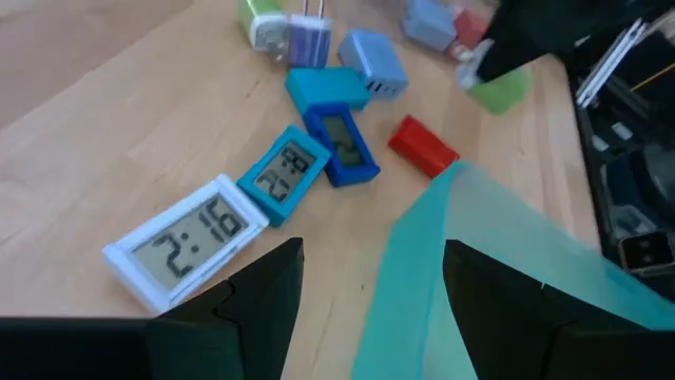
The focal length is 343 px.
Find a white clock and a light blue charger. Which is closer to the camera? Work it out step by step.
White clock: at (185, 245), depth ≈ 15.1 cm
Light blue charger: at (372, 61), depth ≈ 29.0 cm
Compare the depths: 15.1 < 29.0
Answer: white clock
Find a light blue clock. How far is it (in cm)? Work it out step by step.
Location: (282, 174)
Edges: (264, 155), (305, 193)
Apparent size = sqrt((305 - 264)^2 + (193 - 155)^2) = 56 px
Physical size ≈ 3.5 cm
Depth = focal length * physical size / apparent size = 343 * 3.5 / 56 = 21.4 cm
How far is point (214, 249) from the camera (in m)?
0.157
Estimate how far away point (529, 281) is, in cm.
7.5
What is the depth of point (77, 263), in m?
0.150
